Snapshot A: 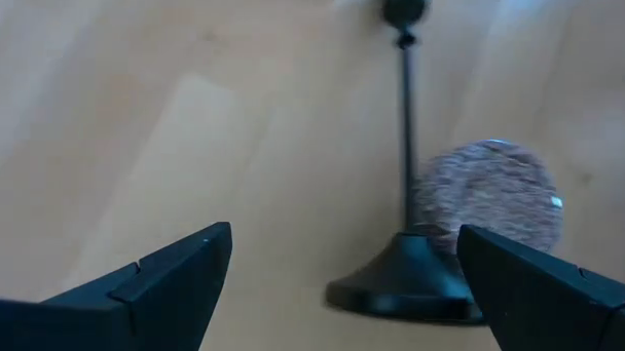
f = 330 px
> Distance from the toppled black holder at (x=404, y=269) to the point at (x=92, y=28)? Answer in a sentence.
The straight-line distance between the point at (x=92, y=28) and the toppled black holder at (x=404, y=269) is 17.7 cm.
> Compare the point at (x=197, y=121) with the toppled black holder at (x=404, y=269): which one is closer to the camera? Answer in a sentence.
Between the point at (x=197, y=121) and the toppled black holder at (x=404, y=269), the one more in the foreground is the toppled black holder at (x=404, y=269).
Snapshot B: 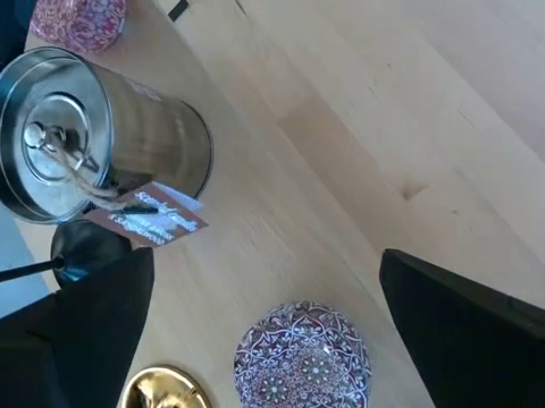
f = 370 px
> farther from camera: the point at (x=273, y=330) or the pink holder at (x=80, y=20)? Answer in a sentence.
In terms of distance to the camera, between the point at (x=273, y=330) and the pink holder at (x=80, y=20) the larger belongs to the pink holder at (x=80, y=20).
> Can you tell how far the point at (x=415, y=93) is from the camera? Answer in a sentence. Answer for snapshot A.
Measured from the camera, the point at (x=415, y=93) is 18.7 cm away.
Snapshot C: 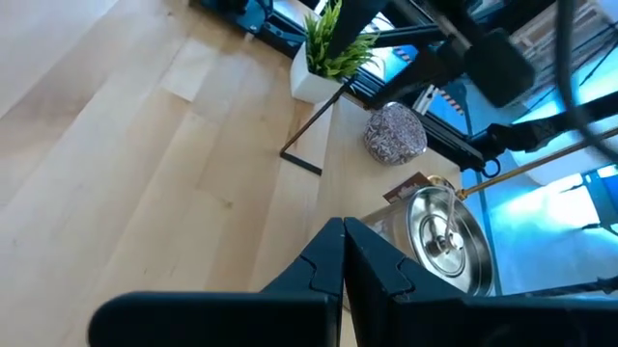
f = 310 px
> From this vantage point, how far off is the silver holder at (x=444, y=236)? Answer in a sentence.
In camera coordinates, the silver holder at (x=444, y=236) has a depth of 20.1 cm.
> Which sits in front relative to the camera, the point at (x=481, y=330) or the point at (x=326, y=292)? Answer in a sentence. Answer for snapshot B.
In the comparison between the point at (x=481, y=330) and the point at (x=326, y=292), the closer to the camera is the point at (x=481, y=330).
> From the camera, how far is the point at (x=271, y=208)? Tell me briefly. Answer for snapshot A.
The depth of the point at (x=271, y=208) is 16.1 cm.
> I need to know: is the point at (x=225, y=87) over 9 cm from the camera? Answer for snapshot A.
Yes.
